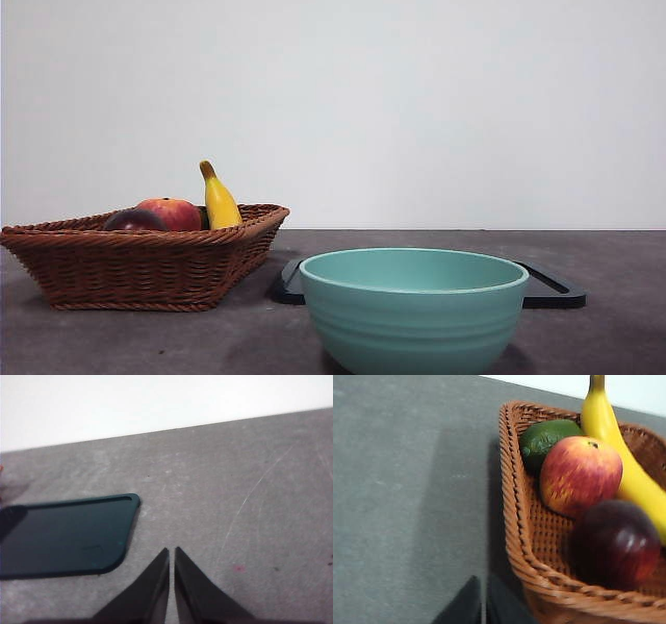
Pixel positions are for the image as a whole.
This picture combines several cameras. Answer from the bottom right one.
1. Give the straight-line distance between the plum at <619, 543> and the tool tip. (Unit: cm)
approximately 17.1 cm
2. Which is the shorter reach from the fingertips, the brown wicker basket at <548, 579> or the red-orange round fruit at <579, 473>?
the brown wicker basket
3. So how far away from us is the green fruit at <543, 441> in this picture? (Unit: cm)
approximately 39.0 cm
4. Do we move right or left to line up with the green fruit at <543, 441>?
right
